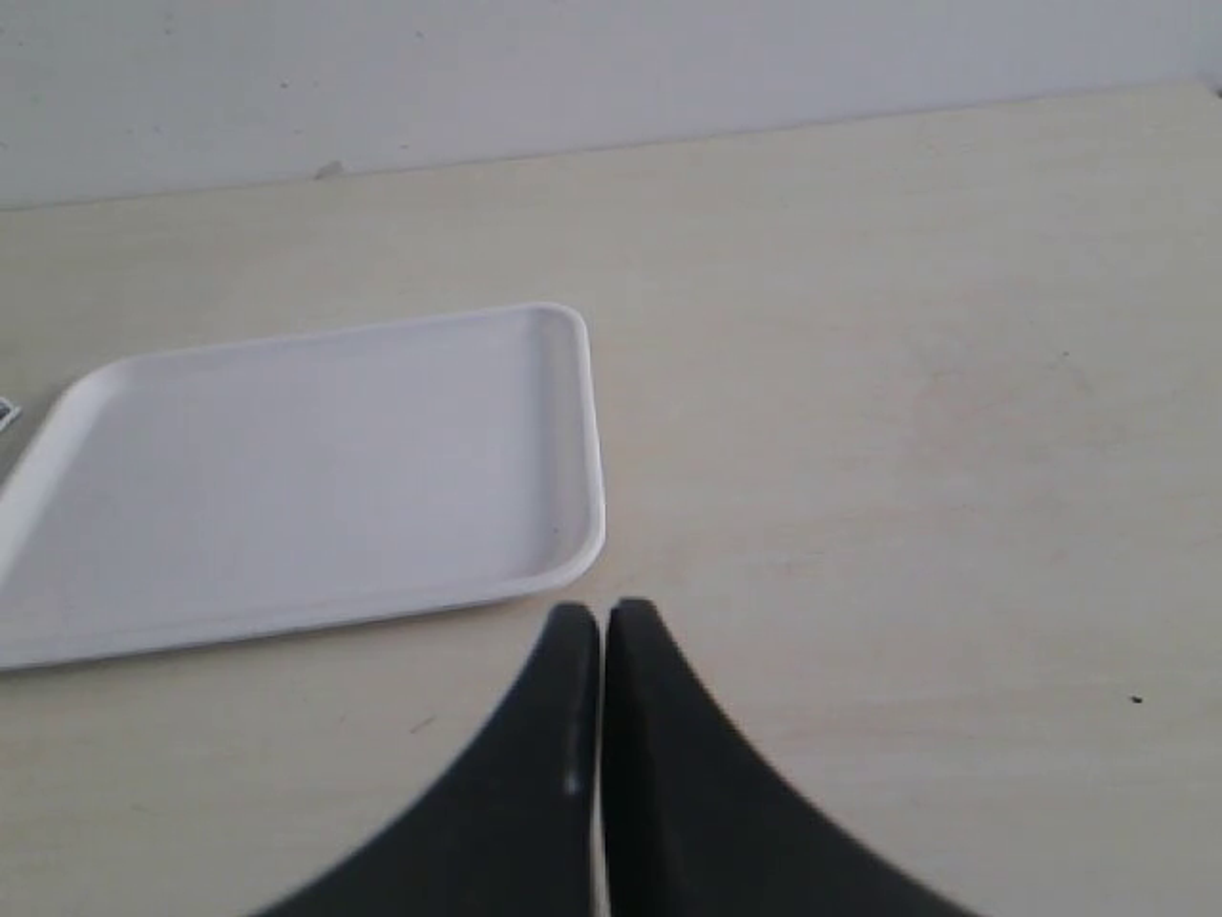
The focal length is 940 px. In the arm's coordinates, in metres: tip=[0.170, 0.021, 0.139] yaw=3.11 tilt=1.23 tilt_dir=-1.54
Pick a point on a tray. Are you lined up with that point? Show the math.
Tray: at (256, 488)
Going straight down, the gripper lands: below the picture
Gap right in the picture ≈ -0.173 m
Gap up in the picture ≈ 0.222 m
Picture right, in the arm's axes = (cos(yaw), sin(yaw)) = (cos(3.11), sin(3.11)) = (-1.000, 0.032)
Picture up, in the arm's axes = (-sin(yaw), cos(yaw)) = (-0.032, -1.000)
Move = gap right × picture right + gap up × picture up = -0.173 × (-1.000, 0.032) + 0.222 × (-0.032, -1.000) = (0.166, -0.228) m
Goal = tip + move = (0.170, 0.021) + (0.166, -0.228) = (0.336, -0.207) m
Length of the move = √(0.166² + (-0.228)²) = 0.282 m
Lined up (within 0.02 m)? 0.282 ≥ 0.02, so no
